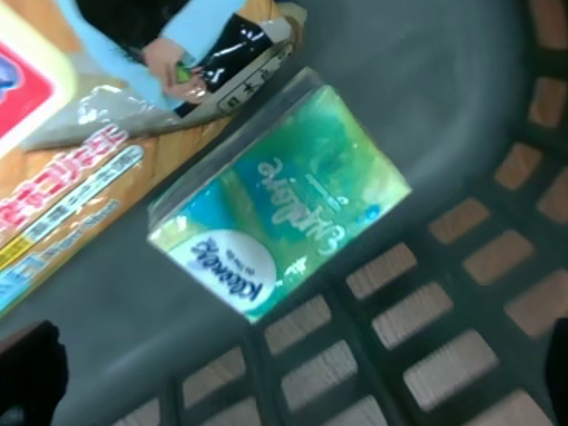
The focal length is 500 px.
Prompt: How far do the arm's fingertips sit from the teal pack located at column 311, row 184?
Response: The teal pack located at column 311, row 184 is 6.9 centimeters away.

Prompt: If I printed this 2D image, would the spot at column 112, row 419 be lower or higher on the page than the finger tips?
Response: The spot at column 112, row 419 is lower in the 2D image.

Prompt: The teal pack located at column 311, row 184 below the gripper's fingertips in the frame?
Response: No.

